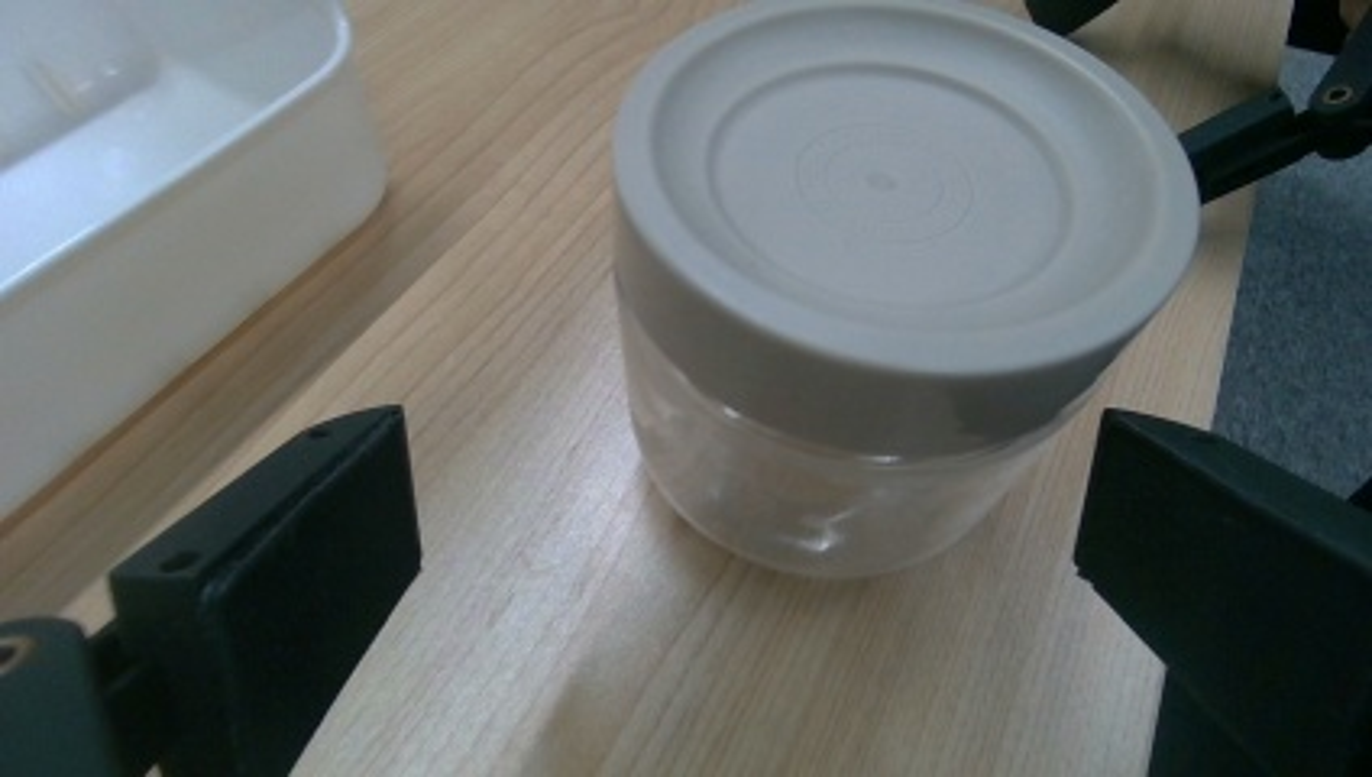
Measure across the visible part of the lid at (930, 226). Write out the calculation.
Physical size ≈ 7.4 cm
Opposite edges: (626, 226), (1195, 226)
Apparent size = 1195 − 626 = 569 px
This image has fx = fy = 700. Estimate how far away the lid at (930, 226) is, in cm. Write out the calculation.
Distance from the camera = focal length × physical size ÷ apparent size = 700 × 7.4 ÷ 569 = 9.1 cm
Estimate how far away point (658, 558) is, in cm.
15.5
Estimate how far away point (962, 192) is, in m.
0.10
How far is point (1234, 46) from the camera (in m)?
0.26
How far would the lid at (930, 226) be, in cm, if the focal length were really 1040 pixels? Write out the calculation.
Distance from the camera = focal length × physical size ÷ apparent size = 1040 × 7.4 ÷ 569 = 13.5 cm
